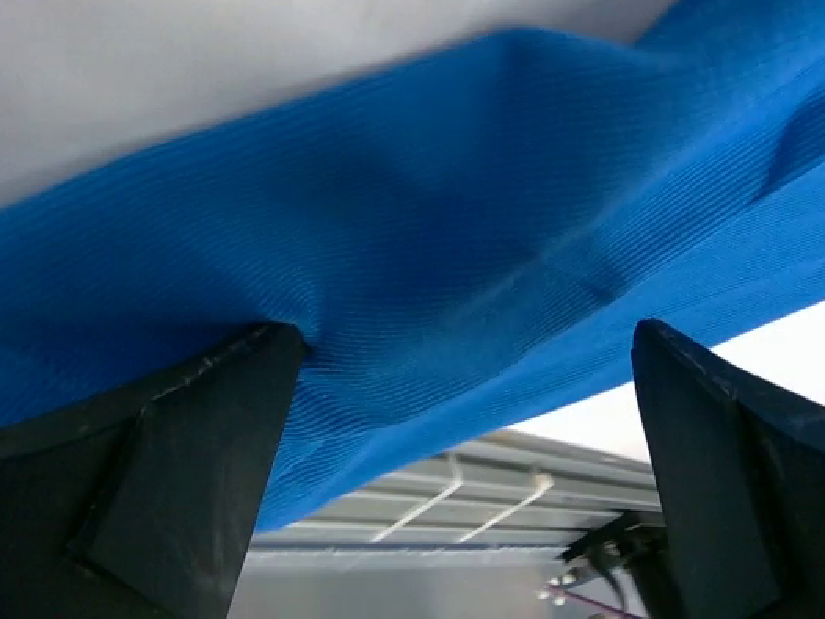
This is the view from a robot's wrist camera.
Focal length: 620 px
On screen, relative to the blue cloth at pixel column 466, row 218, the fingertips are lower.
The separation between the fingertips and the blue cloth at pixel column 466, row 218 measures 1.3 in.
